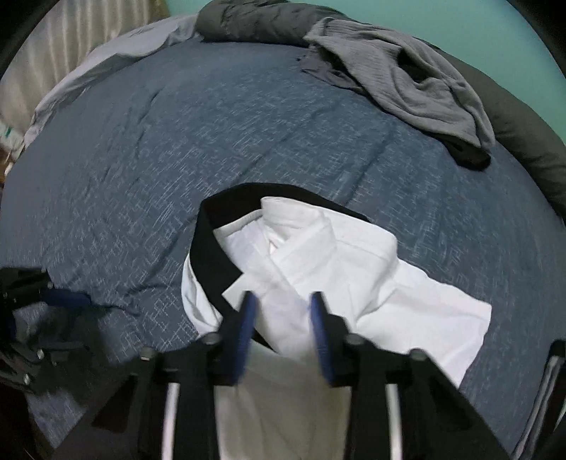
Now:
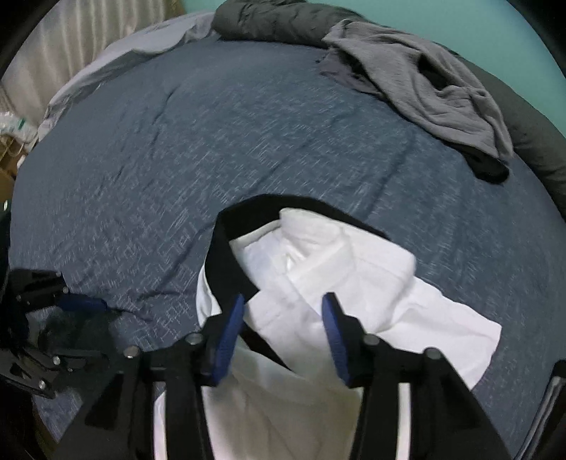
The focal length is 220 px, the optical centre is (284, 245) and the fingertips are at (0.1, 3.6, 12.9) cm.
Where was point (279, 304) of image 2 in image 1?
[263, 285]
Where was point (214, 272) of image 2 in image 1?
[199, 261]
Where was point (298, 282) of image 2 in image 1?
[280, 263]
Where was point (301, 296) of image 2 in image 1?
[283, 277]
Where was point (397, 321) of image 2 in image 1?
[383, 302]
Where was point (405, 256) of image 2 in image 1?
[387, 237]
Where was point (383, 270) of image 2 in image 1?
[365, 251]
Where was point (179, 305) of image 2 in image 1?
[166, 298]
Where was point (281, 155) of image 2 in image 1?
[262, 149]
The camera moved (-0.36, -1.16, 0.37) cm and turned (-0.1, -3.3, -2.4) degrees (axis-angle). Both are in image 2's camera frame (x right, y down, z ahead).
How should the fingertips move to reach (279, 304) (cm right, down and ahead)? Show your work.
Match in image 1: (263, 285)
Lens distortion: too large to triangulate
Depth by eye ≈ 13.1 cm
Right of the camera = (x - centre x) * depth / focal length = (279 - 284) * 13.1 / 220 = -0.3 cm
Down from the camera = (y - centre y) * depth / focal length = (304 - 245) * 13.1 / 220 = 3.5 cm
From the fingertips = (right, down, depth) - fingertips = (-0.3, 3.5, 13.1) - (0.1, 3.6, 12.9) = (-0.4, -0.1, 0.2) cm
Between the fingers? yes
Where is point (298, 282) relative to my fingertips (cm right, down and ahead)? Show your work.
Match in image 1: (280, 263)
Lens distortion: small
With the camera's turn undone = (280, 263) rotated by (0.1, 3.3, 2.4) degrees = (292, 263)
Parallax in y = 263 - 282 = -19 px
Pixels from centre = 263 - 245 = 18 px
Depth = (focal length * move down - pixels from centre * move ahead) / parallax = (220 * (-1.16) - 18 * 0.37) / (-19) = (-255.2 - 6.66) / (-19) = -261.86 / (-19) = 13.8 cm
Right of the camera = (x - centre x) * depth / focal length = (298 - 284) * 13.8 / 220 = 0.9 cm
Down from the camera = (y - centre y) * depth / focal length = (282 - 245) * 13.8 / 220 = 2.3 cm
From the fingertips = (right, down, depth) - fingertips = (0.9, 2.3, 13.8) - (0.1, 3.6, 12.9) = (0.8, -1.3, 0.9) cm
Between the fingers? maybe
